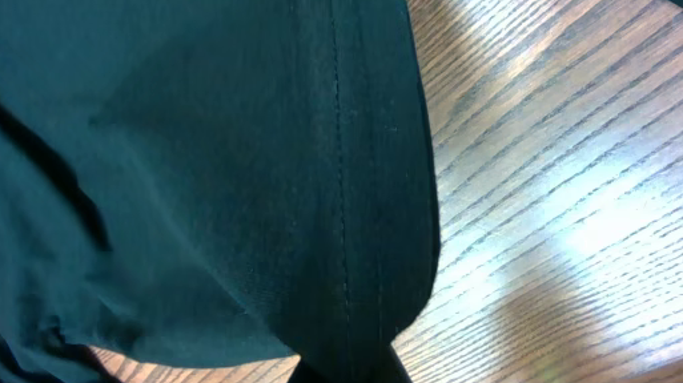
[request] What depth does the camera see the spot at pixel [642, 57] at?
A) 6.9 in
B) 11.2 in
C) 4.3 in
D) 2.6 in
[reply] A) 6.9 in
[request] Checking: how far is the spot at pixel [131, 103] from my camera right now?
A) 2.9 in
B) 1.6 in
C) 9.7 in
D) 5.3 in
[reply] C) 9.7 in
[request] Find the distance between the spot at pixel [675, 190] and the camera.
A) 19.8 in
B) 12.2 in
C) 7.5 in
[reply] C) 7.5 in
[request] Tell me: the spot at pixel [627, 208] or the spot at pixel [449, 357], which is nearer the camera?
A) the spot at pixel [449, 357]
B) the spot at pixel [627, 208]
[reply] B) the spot at pixel [627, 208]
[request] Which one is closer to the lens, the spot at pixel [461, 1] or the spot at pixel [104, 84], in this image?
A) the spot at pixel [104, 84]
B) the spot at pixel [461, 1]
[reply] B) the spot at pixel [461, 1]
[request] dist the spot at pixel [675, 190] to the spot at pixel [449, 357]?
A) 5.9 in
B) 9.2 in
[reply] A) 5.9 in
